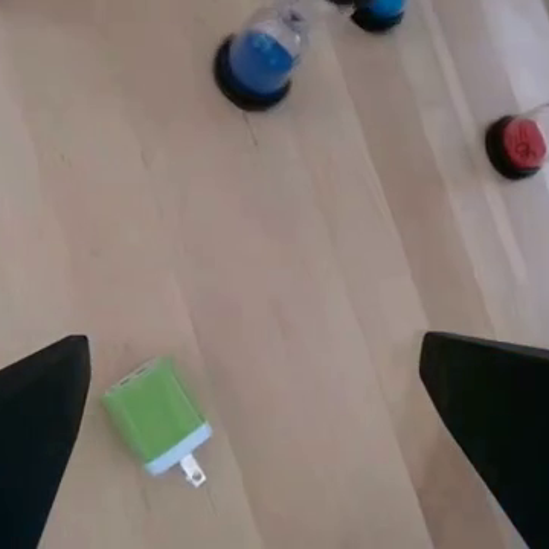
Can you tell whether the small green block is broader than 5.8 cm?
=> No.
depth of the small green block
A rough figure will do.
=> 20 cm.
